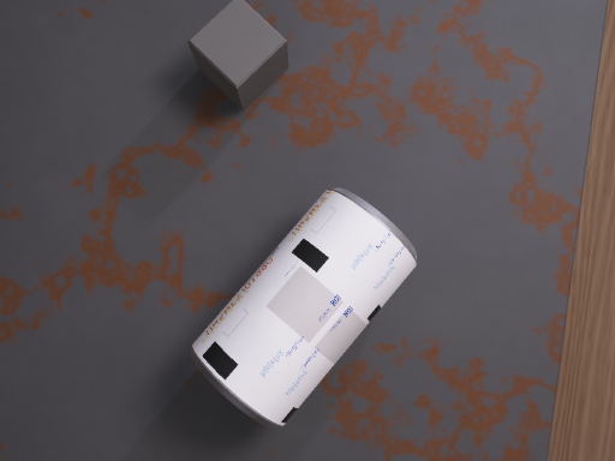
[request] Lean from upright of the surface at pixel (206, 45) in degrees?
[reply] 89°
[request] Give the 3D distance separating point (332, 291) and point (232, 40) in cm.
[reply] 15.7 centimetres
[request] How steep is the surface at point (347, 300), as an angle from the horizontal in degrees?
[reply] 28°
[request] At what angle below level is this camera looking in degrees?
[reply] 82°
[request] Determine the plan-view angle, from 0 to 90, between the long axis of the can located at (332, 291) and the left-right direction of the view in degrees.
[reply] 50°
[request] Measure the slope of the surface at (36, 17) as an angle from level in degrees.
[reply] 0°
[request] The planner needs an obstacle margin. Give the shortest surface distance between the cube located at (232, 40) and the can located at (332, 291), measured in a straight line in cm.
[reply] 7.7 centimetres
